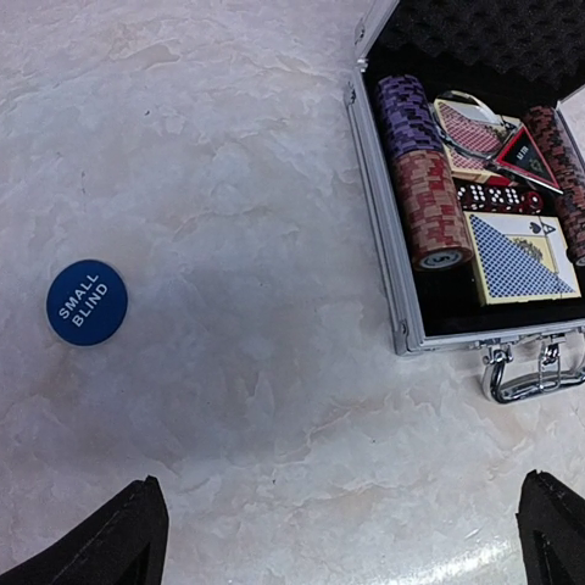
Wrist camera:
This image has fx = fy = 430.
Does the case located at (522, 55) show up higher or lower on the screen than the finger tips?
Higher
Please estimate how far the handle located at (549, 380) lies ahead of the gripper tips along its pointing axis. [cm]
14.4 centimeters
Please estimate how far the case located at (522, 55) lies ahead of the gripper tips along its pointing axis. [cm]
28.3 centimeters
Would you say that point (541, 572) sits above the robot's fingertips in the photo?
No
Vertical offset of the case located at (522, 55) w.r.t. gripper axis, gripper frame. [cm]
Up by 13.3 centimeters
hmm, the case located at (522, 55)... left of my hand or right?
Right
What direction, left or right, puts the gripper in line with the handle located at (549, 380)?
Right
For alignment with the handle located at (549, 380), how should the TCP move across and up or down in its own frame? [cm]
Right by 14.2 centimeters / down by 8.0 centimeters
